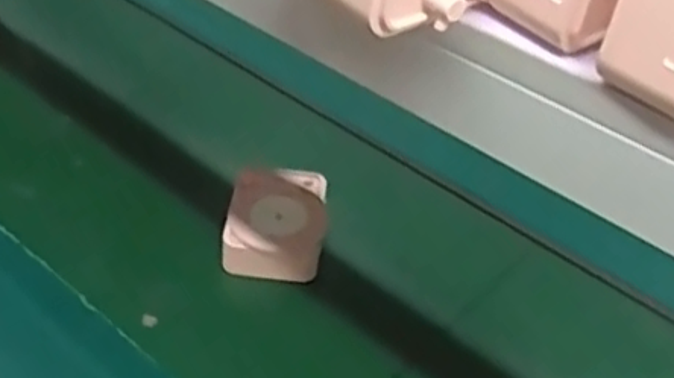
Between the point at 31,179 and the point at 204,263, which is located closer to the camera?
the point at 204,263

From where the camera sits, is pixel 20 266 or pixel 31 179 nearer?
pixel 20 266

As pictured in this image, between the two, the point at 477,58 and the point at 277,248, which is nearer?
the point at 477,58

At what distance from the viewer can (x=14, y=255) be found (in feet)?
2.821

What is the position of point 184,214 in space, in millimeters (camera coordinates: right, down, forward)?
(-167, 28, 931)

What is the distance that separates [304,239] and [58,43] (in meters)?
0.767

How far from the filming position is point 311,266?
34.30 inches

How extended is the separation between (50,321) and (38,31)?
2.504 ft

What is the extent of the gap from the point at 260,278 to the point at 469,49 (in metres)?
0.536

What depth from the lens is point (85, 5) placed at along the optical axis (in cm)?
140.7

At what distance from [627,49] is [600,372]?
2.348 ft

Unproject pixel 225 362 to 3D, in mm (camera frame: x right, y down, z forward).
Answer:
(-105, 163, 797)

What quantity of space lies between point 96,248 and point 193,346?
0.182 m

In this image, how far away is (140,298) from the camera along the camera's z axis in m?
0.836

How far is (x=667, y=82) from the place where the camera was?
1.024ft

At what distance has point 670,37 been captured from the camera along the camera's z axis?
0.999 feet

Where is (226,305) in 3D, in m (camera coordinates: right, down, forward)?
(-0.109, 0.116, 0.840)

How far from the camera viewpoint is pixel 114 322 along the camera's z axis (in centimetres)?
80.0

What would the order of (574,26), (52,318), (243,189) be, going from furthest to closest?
(243,189)
(52,318)
(574,26)

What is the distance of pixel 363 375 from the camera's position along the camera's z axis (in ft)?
2.634

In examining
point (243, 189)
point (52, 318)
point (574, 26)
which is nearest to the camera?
point (574, 26)

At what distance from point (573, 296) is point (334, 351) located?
0.305m

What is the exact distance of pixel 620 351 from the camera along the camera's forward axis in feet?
3.118
